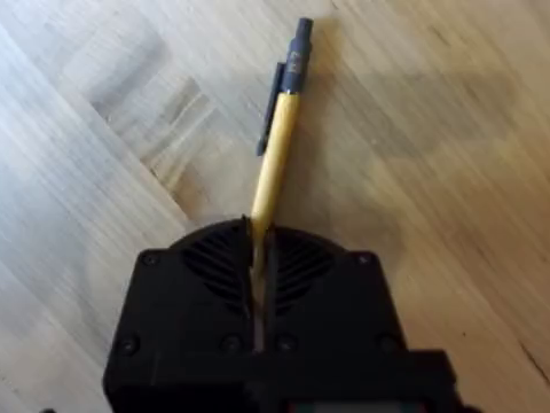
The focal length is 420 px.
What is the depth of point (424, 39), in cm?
19.4
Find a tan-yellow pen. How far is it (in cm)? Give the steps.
Position in the image: (291, 70)
Opposite edges: (259, 145), (287, 151)
Span in pixels = sqrt((287 - 259)**2 + (151 - 145)**2) = 29 px
Physical span ~ 1.4 cm
Distance from the camera = focal length * physical span / span in pixels = 420 * 1.4 / 29 = 20.3 cm
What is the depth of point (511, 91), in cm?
19.6
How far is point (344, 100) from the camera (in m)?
0.199
